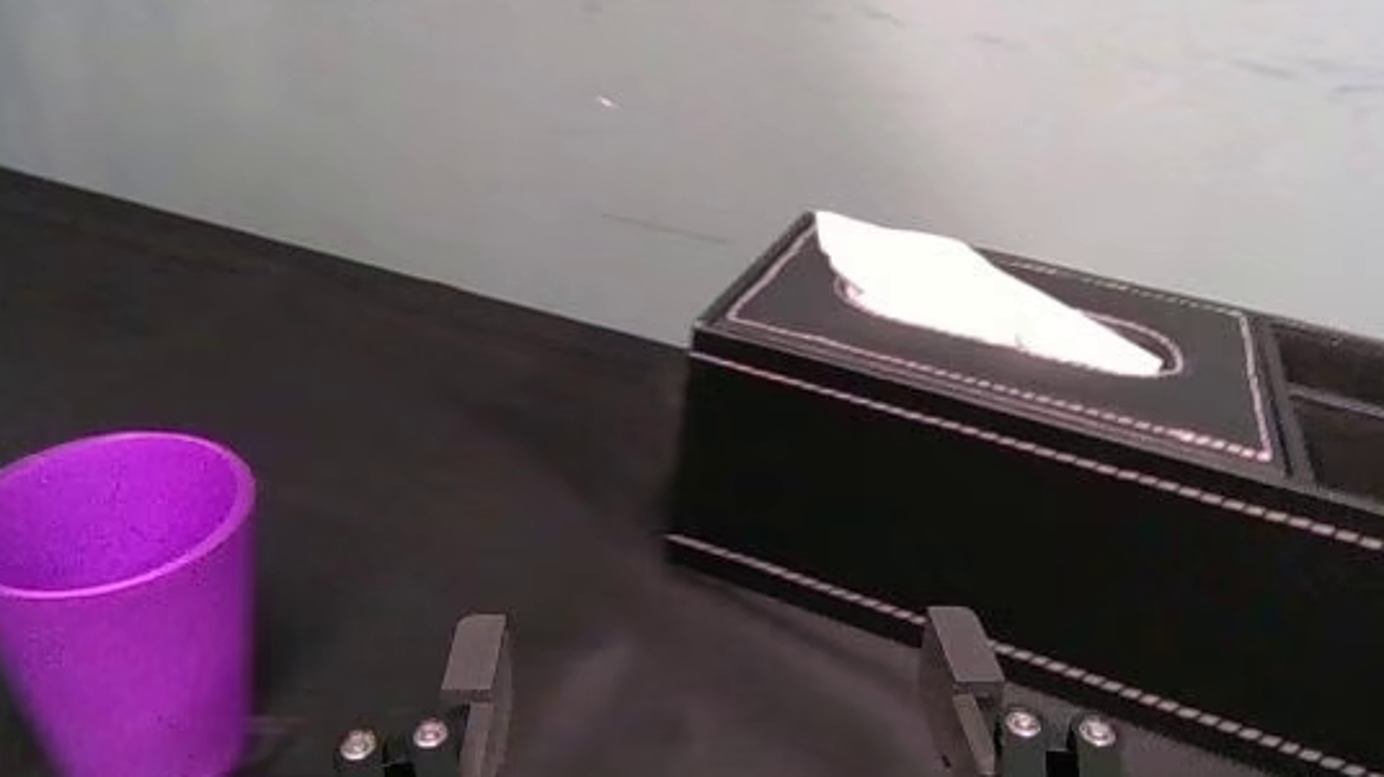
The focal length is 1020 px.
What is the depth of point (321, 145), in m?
0.89
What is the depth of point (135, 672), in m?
0.23
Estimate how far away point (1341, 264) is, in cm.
60.4
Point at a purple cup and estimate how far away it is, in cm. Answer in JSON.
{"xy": [109, 613], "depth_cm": 21.5}
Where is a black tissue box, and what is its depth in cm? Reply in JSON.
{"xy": [1057, 476], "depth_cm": 28.8}
